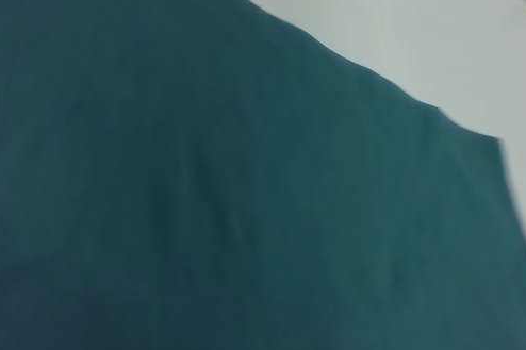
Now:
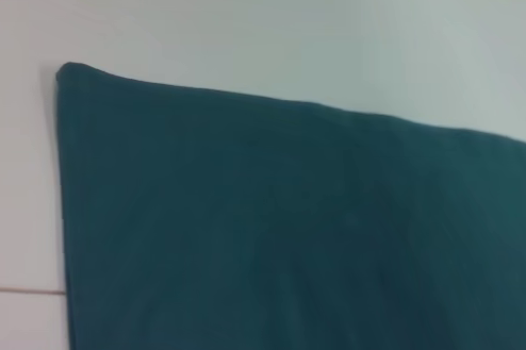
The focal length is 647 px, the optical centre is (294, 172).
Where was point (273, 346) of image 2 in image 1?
[156, 200]
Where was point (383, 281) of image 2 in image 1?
[268, 175]
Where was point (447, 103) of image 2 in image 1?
[357, 41]
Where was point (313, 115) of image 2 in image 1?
[236, 5]
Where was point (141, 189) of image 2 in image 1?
[52, 13]
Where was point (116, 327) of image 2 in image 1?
[2, 136]
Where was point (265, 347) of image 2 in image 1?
[148, 199]
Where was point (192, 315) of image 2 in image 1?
[82, 149]
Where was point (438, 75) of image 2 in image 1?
[355, 12]
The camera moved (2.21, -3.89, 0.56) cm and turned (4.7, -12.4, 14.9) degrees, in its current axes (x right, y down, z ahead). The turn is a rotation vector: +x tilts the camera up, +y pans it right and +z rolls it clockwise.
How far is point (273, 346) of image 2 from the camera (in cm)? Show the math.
In image 1: (156, 200)
Lens distortion: small
Without the rotation = (156, 200) rotated by (-4.7, 12.4, -14.9) degrees = (315, 268)
Parallax in y = 268 - 346 = -78 px
Pixels from centre = 268 - 172 = 96 px
Depth = (focal length * move down - pixels from centre * move ahead) / parallax = (647 * (-3.89) - 96 * 0.56) / (-78) = (-2516.83 - 53.76) / (-78) = -2570.59 / (-78) = 33.0 cm
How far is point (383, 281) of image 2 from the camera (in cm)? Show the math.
In image 1: (268, 175)
Lens distortion: small
Without the rotation = (268, 175) rotated by (-4.7, 12.4, -14.9) degrees = (417, 217)
Parallax in y = 217 - 281 = -64 px
Pixels from centre = 217 - 172 = 45 px
Depth = (focal length * move down - pixels from centre * move ahead) / parallax = (647 * (-3.89) - 45 * 0.56) / (-64) = (-2516.83 - 25.2) / (-64) = -2542.03 / (-64) = 39.7 cm
